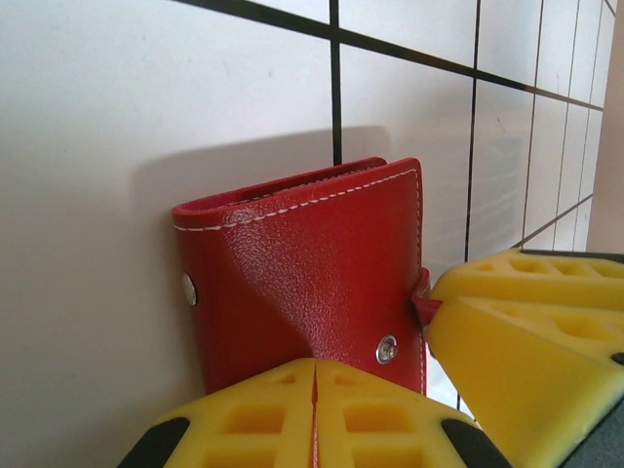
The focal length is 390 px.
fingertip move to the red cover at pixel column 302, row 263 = left: 0.3 cm; up: 2.8 cm; forward: 0.6 cm
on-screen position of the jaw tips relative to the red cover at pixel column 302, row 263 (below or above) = below
